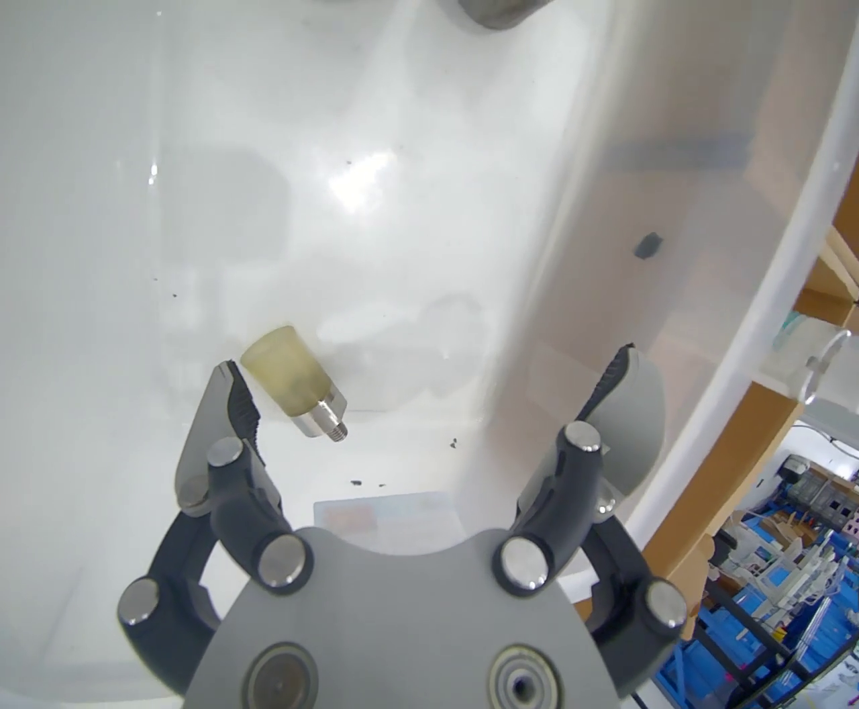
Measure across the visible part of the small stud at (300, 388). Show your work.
True size ~ 2.5 cm
Opposite edges: (280, 407), (323, 369)
Size in the image = sqrt((323 - 280)**2 + (407 - 369)**2) = 57 px
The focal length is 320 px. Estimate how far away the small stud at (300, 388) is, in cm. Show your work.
Depth = focal length * true size / size in the image = 320 * 2.5 / 57 = 14.0 cm
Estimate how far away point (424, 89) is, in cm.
12.3
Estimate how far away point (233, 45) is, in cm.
10.1
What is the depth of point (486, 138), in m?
0.138
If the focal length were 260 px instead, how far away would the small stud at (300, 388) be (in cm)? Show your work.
Depth = focal length * true size / size in the image = 260 * 2.5 / 57 = 11.4 cm
